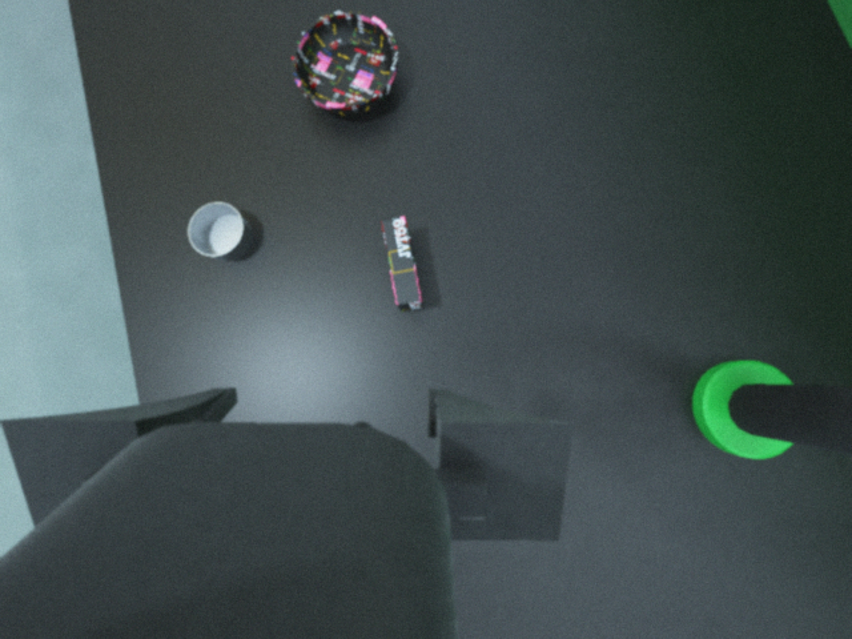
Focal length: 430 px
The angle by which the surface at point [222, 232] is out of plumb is 90 degrees.
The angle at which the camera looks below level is 81 degrees.
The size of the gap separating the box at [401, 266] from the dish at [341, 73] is 13.3 centimeters.
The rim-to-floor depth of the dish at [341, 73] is 2.8 centimeters.
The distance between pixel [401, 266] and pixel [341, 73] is 24.9 centimeters.
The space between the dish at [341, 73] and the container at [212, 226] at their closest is 14.0 centimeters.
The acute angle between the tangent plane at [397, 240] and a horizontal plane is 0 degrees.
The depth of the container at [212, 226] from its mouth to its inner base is 2.5 centimeters.
